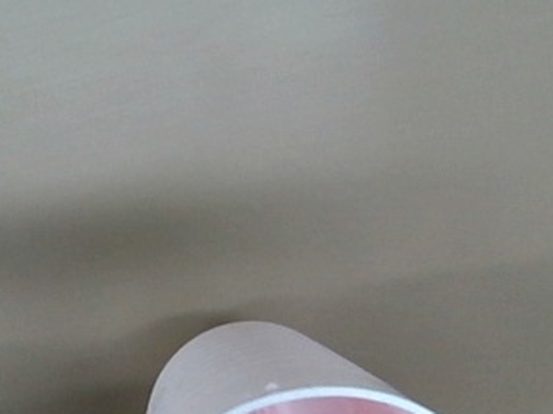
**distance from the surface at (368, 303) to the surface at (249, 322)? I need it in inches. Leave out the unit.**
1.7

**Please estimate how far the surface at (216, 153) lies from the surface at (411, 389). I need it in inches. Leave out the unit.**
4.5

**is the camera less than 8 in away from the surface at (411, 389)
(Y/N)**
N

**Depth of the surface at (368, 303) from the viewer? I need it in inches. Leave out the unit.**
10.7

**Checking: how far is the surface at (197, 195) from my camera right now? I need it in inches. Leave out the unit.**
10.0

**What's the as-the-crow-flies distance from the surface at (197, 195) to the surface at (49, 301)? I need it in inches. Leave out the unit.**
2.5

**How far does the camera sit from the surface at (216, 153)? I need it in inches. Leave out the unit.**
10.0

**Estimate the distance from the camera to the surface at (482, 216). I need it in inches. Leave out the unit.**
10.9

